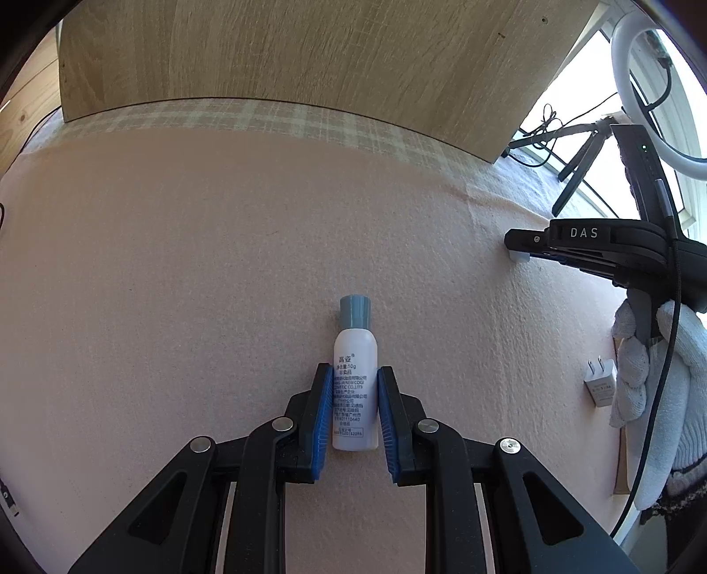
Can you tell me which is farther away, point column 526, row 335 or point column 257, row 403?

point column 526, row 335

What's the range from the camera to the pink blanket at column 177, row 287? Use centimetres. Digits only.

12.3

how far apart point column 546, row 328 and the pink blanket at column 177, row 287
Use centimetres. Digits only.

28.1

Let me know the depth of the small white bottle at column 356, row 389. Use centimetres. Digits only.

11.0

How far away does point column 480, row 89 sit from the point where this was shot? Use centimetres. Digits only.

20.9

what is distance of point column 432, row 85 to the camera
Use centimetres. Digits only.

20.9

